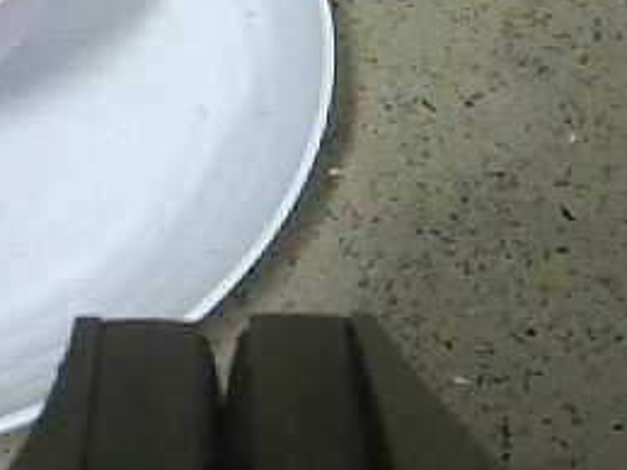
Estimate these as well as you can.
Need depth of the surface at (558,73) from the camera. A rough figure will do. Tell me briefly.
Around 342 millimeters.

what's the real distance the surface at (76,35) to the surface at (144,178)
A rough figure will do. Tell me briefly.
Roughly 49 millimeters.

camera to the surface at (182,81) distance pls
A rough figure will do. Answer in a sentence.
The depth is 313 millimeters.

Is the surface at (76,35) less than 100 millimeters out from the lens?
nope

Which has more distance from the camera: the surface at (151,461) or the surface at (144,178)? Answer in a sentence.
The surface at (144,178) lies farther out.

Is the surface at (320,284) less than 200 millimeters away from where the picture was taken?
nope

